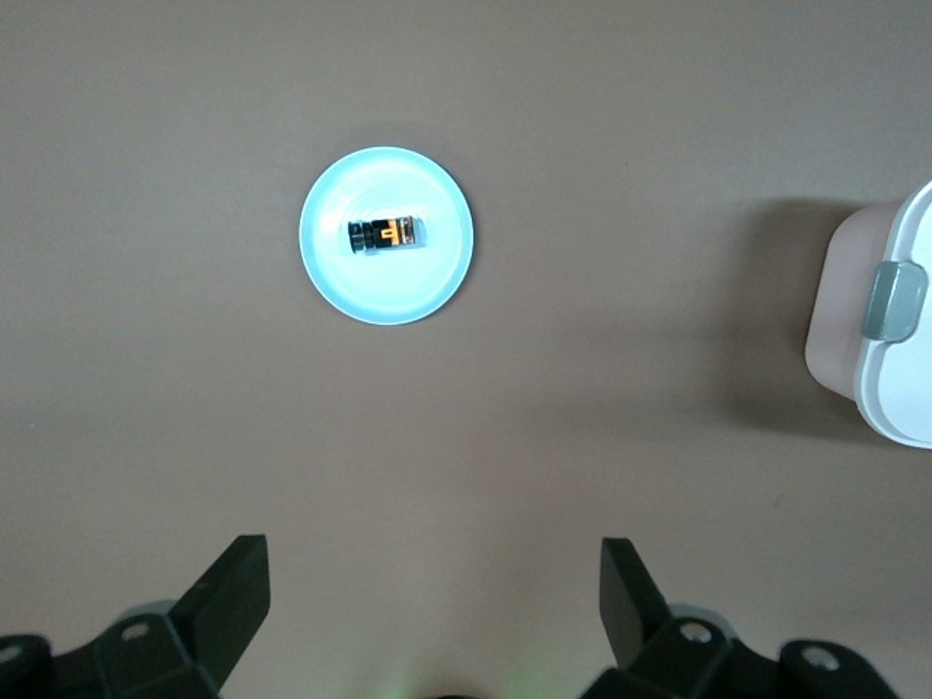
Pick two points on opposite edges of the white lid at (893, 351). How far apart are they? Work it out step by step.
Actual size ~ 18.3 cm
Edge pixels: (893, 223), (893, 439)
Size in the image = 439 - 223 = 216 px
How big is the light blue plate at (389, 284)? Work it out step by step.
Actual size ~ 18.5 cm
Edge pixels: (385, 147), (385, 324)
Size in the image = 324 - 147 = 177 px
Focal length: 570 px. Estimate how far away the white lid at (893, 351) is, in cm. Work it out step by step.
Distance from the camera = focal length * actual size / size in the image = 570 * 18.3 / 216 = 48.3 cm
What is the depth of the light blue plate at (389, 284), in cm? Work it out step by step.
Distance from the camera = focal length * actual size / size in the image = 570 * 18.5 / 177 = 59.6 cm
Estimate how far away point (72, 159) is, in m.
0.609
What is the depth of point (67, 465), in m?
0.670
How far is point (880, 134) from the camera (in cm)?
58.2
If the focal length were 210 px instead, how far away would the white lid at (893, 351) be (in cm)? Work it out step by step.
Distance from the camera = focal length * actual size / size in the image = 210 * 18.3 / 216 = 17.8 cm
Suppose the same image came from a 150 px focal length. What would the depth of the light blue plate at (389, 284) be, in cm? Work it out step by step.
Distance from the camera = focal length * actual size / size in the image = 150 * 18.5 / 177 = 15.7 cm
